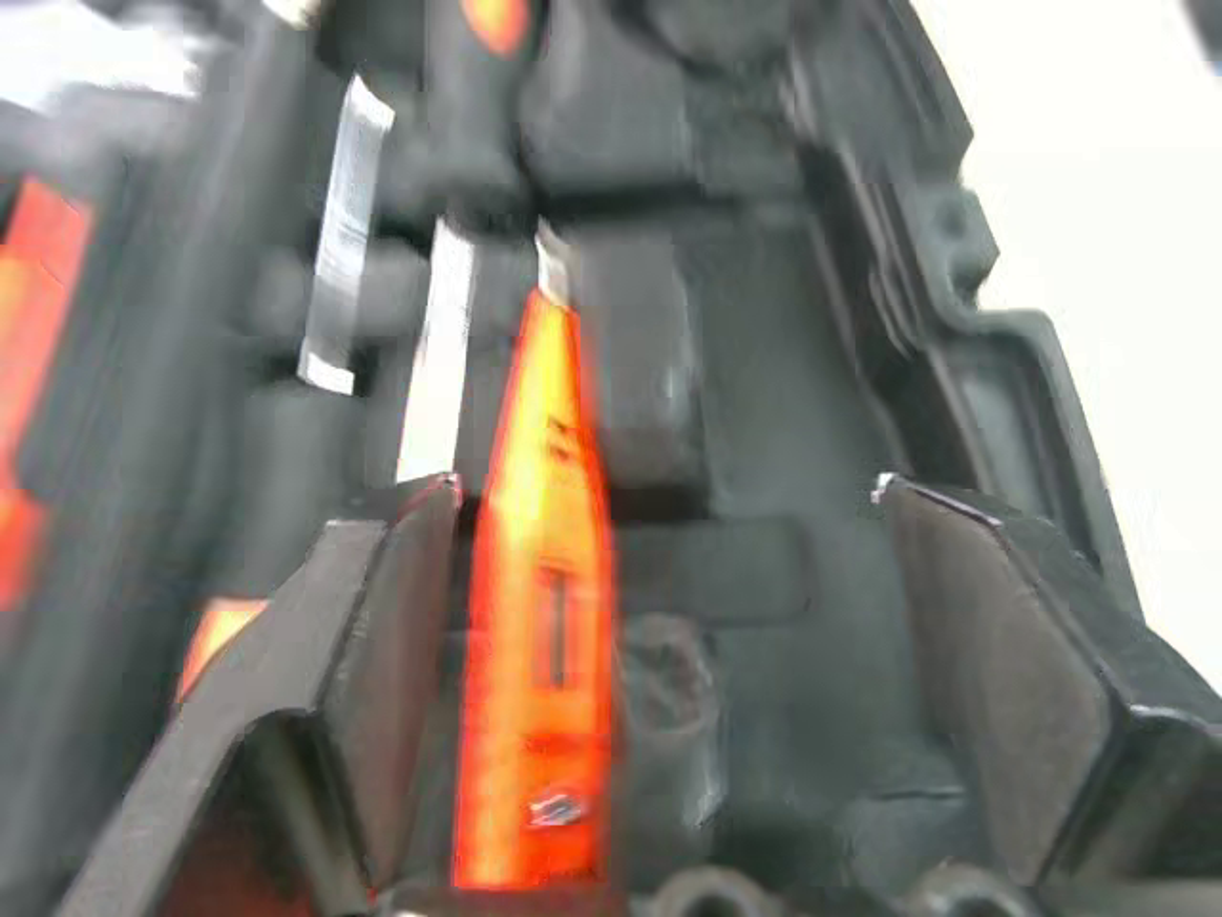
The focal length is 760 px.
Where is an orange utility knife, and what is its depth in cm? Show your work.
Pixel: (545, 575)
Endpoints: (470, 585), (615, 595)
Apparent size = sqrt((615 - 470)^2 + (595 - 585)^2) = 145 px
Actual size ≈ 2.1 cm
Distance = focal length * actual size / apparent size = 760 * 2.1 / 145 = 11.0 cm
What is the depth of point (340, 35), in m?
0.183
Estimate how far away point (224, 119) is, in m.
0.158
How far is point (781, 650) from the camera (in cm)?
11.4
